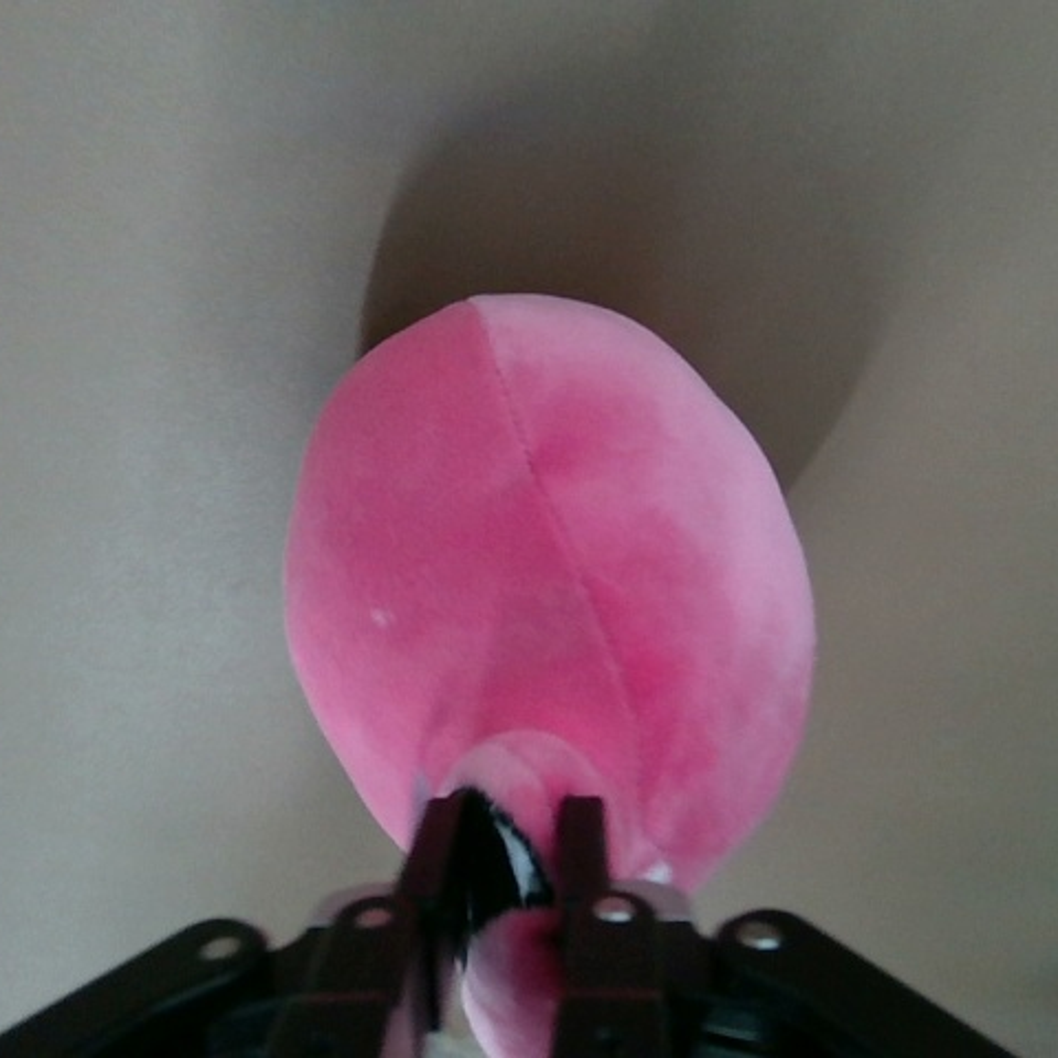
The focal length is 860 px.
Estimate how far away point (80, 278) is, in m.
0.24
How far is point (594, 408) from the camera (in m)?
0.19
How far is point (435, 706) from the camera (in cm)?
16.7
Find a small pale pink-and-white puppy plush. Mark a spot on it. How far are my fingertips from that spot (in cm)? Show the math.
Where the fingertips would meet: pixel (515, 843), depth ≈ 16.4 cm
Small pale pink-and-white puppy plush: pixel (549, 594), depth ≈ 16.8 cm
Ahead = object depth - fingertip depth = 16.8 - 16.4 = 0.4 cm
Right of the fingertips ≈ 0.6 cm
Down from the fingertips ≈ -4.8 cm
Straight-line distance = sqrt(ahead^2 + right^2 + down^2) = sqrt(0.4^2 + 0.6^2 + (-4.8)^2) = 4.9 cm
